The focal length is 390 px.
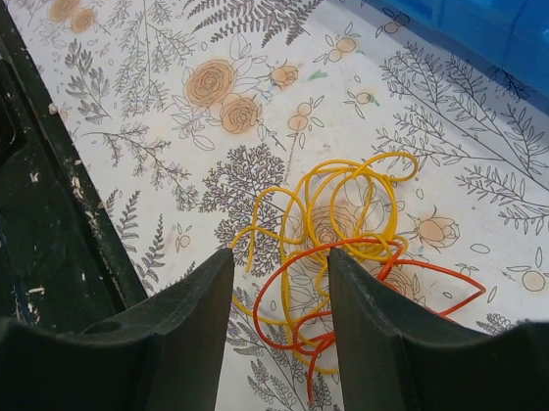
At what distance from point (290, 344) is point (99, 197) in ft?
0.598

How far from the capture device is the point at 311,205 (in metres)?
0.202

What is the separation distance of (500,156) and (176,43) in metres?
0.244

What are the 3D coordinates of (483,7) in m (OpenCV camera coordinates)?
(0.090, -0.086, 0.163)

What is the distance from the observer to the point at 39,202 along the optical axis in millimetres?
307

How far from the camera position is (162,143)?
0.900ft

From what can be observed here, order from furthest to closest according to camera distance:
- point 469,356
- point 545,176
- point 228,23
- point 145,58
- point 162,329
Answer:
point 145,58, point 228,23, point 545,176, point 162,329, point 469,356

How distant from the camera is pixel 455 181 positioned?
19.6cm

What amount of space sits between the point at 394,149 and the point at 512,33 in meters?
0.076

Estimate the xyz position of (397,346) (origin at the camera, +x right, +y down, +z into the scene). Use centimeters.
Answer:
(1.9, 2.2, 6.0)

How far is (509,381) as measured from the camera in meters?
0.036

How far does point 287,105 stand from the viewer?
9.74 inches

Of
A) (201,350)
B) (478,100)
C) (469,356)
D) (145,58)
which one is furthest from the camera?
(145,58)

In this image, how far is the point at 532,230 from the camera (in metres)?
0.176

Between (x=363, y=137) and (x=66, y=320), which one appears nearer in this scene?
(x=363, y=137)

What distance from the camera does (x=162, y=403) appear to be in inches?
2.58

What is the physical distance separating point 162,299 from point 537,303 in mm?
163

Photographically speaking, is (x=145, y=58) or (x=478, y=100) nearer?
(x=478, y=100)

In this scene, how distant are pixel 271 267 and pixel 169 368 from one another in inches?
5.83

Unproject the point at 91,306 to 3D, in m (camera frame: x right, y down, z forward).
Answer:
(-0.121, 0.067, 0.256)

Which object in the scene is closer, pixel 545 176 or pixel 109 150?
pixel 545 176

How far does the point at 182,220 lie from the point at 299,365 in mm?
114

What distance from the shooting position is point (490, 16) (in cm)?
16.3
